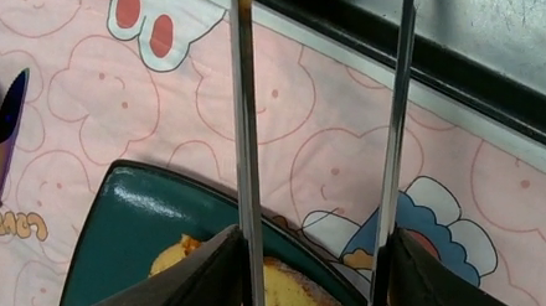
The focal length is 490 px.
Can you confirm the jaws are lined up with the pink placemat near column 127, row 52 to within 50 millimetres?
nope

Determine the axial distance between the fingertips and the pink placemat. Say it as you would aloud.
one hundred forty-one millimetres

